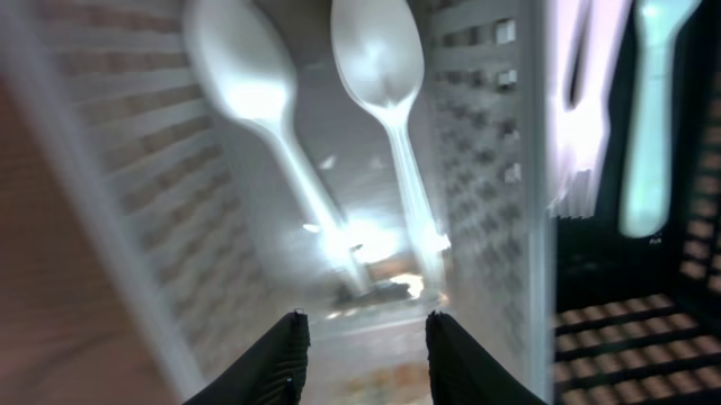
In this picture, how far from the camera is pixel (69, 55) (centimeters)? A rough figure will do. 10 cm
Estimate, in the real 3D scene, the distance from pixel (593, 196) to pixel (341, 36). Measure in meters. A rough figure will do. 0.15 m
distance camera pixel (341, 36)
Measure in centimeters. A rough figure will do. 15 cm
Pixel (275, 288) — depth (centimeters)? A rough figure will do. 21 cm
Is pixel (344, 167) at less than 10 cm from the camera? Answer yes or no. no
